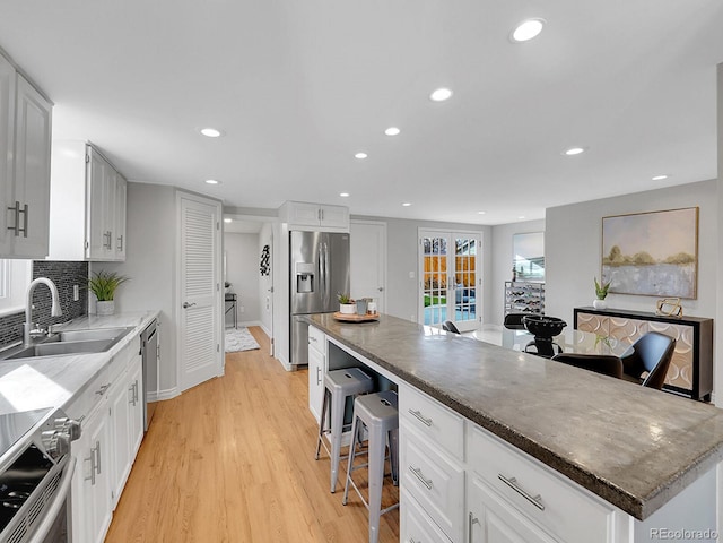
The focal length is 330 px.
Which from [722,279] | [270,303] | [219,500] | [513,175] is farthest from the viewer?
[270,303]

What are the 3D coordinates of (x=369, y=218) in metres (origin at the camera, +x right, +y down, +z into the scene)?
(0.15, -0.93, 5.80)

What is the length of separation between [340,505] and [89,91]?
258 centimetres

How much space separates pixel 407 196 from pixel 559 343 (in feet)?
7.61

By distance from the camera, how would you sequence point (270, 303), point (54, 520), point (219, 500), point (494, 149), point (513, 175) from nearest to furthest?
1. point (54, 520)
2. point (219, 500)
3. point (494, 149)
4. point (513, 175)
5. point (270, 303)

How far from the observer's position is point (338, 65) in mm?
1421

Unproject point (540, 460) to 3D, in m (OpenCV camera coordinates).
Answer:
(0.42, 0.44, 0.77)

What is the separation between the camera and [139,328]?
7.95 feet

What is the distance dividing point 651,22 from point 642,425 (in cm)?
136

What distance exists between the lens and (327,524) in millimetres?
1780

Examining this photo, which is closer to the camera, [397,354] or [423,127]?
[397,354]

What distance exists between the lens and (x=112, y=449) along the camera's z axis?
1.76m

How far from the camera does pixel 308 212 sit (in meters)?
4.51

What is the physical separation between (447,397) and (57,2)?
1834 mm

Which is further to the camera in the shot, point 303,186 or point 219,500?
point 303,186

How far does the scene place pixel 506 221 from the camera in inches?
253

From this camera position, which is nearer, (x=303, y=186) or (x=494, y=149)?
(x=494, y=149)

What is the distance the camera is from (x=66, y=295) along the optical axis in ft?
8.89

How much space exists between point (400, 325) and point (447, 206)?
9.84ft

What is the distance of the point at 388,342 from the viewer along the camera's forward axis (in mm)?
1840

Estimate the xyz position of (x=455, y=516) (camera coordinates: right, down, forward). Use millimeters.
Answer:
(309, 802, 1079)

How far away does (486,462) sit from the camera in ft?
3.15

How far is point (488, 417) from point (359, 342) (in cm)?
99
